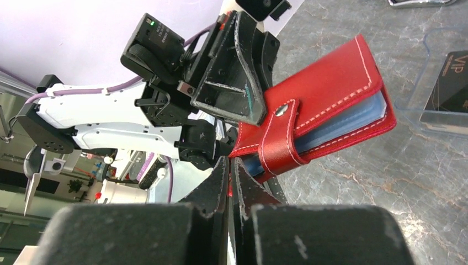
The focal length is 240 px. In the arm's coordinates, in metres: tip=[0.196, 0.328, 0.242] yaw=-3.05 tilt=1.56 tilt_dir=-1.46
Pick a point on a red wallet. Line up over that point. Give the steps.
Red wallet: at (340, 80)
Where the gripper would land: (387, 230)
Gap right in the picture ≈ 0.072 m (as if seen from straight overhead; perspective puts the point's pixel left of the landing spot)
Gap up in the picture ≈ 0.022 m
Picture right, in the arm's axes = (cos(yaw), sin(yaw)) = (cos(-3.05), sin(-3.05)) = (-0.996, -0.091)
Picture up, in the arm's axes = (-sin(yaw), cos(yaw)) = (0.091, -0.996)
Move = gap right × picture right + gap up × picture up = 0.072 × (-0.996, -0.091) + 0.022 × (0.091, -0.996) = (-0.070, -0.028) m
New position = tip + move = (0.196, 0.328) + (-0.070, -0.028) = (0.126, 0.300) m
Length of the move = √((-0.070)² + (-0.028)²) = 0.075 m
Already lined up (within 0.02 m)? 0.075 ≥ 0.02, so no
